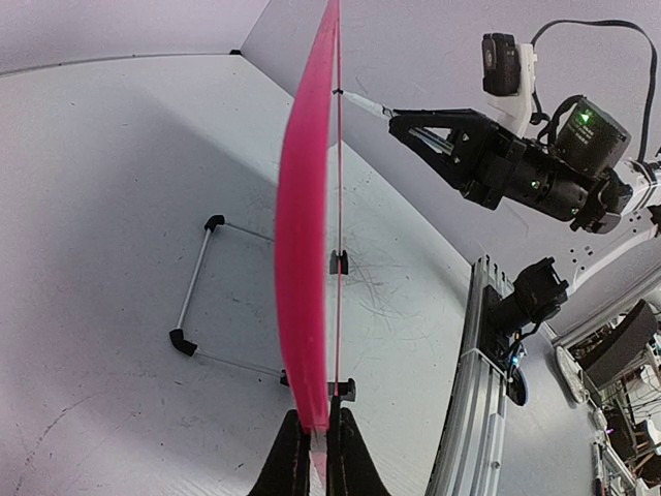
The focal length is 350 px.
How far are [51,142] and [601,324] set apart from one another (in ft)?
3.542

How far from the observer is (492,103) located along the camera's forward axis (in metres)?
0.265

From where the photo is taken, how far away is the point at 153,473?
18.6cm

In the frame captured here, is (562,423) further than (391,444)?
Yes

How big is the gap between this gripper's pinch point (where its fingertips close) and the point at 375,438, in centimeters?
26.3

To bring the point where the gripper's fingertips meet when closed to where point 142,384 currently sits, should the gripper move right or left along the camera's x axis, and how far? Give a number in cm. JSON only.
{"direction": "left", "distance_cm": 13.4}

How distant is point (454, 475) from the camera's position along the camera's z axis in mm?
312

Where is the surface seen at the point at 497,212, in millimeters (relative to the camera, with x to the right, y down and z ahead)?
(364, -60, 666)

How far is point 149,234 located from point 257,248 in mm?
121

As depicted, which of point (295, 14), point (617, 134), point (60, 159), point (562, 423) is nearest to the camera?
point (617, 134)

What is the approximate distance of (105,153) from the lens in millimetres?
335

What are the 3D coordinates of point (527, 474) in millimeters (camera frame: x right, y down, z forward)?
(308, 349, 384)

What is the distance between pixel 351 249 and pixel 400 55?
0.427 metres

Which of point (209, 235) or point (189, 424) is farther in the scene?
point (209, 235)

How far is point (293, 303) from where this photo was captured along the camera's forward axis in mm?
68

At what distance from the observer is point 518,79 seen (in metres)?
0.238

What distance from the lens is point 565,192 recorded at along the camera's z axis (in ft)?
0.889

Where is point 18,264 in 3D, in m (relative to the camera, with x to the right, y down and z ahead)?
(-0.245, 0.018, 0.210)

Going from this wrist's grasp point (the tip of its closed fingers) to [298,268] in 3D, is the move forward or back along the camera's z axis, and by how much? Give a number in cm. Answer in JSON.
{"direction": "back", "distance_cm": 2.6}

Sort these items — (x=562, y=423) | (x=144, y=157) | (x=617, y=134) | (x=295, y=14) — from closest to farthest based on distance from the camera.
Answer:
(x=617, y=134) < (x=144, y=157) < (x=562, y=423) < (x=295, y=14)

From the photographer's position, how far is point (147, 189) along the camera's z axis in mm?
341

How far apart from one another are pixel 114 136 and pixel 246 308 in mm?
258

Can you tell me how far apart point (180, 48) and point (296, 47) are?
25.9 centimetres

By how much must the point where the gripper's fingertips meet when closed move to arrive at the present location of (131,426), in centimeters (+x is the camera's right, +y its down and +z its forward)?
(-13.4, 7.8, 10.6)

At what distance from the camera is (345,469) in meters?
0.063

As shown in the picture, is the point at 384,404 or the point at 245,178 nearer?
the point at 384,404

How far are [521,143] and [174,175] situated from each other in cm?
35.4
